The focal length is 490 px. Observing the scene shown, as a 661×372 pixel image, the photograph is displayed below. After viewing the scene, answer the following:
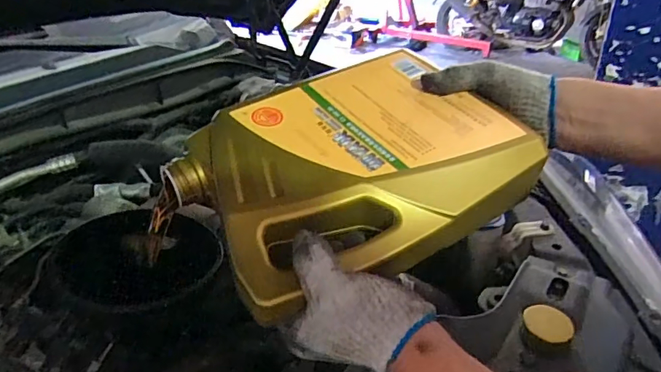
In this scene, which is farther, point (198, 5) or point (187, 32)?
point (187, 32)

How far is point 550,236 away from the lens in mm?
623

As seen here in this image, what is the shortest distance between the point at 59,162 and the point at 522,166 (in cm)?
69.0

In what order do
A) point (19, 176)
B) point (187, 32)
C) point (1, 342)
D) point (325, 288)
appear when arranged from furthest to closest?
point (187, 32) → point (19, 176) → point (1, 342) → point (325, 288)

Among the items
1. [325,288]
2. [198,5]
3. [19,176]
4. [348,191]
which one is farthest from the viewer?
[198,5]

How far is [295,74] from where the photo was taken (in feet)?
3.624

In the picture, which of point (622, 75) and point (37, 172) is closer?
point (37, 172)

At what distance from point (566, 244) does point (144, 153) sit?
67.5 centimetres

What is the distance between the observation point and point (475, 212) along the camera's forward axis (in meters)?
0.425

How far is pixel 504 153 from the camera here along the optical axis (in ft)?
1.457

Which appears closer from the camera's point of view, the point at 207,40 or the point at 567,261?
the point at 567,261

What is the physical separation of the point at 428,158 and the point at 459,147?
3.5 centimetres

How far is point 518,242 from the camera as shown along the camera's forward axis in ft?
2.059

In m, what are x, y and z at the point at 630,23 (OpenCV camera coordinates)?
(0.769, -0.418, 1.247)

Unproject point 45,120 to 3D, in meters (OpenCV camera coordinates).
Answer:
(-0.434, -0.099, 0.740)

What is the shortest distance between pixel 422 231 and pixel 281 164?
0.424 ft

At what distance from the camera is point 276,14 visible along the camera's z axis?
1.076 meters

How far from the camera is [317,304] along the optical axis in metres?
0.332

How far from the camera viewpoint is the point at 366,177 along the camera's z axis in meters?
0.404

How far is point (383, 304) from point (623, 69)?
4.218ft

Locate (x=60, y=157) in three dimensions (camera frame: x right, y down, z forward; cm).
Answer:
(-42.9, -4.5, 77.3)

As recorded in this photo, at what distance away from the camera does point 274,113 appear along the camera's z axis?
462mm

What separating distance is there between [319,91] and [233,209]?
0.171m
